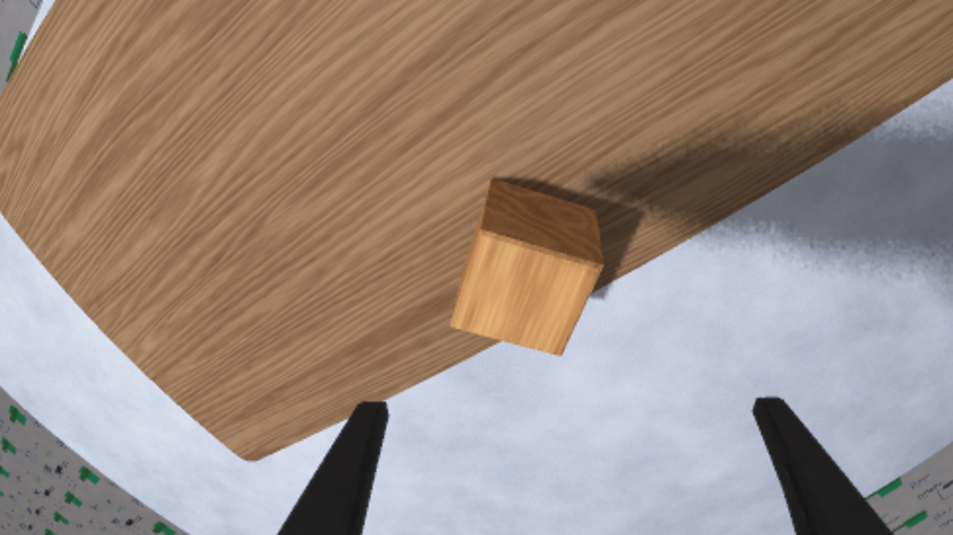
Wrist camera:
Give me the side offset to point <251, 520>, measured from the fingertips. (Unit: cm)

19.7 cm left

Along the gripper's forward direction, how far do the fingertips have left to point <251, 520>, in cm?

12.2 cm

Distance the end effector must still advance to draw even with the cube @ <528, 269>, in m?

0.072 m

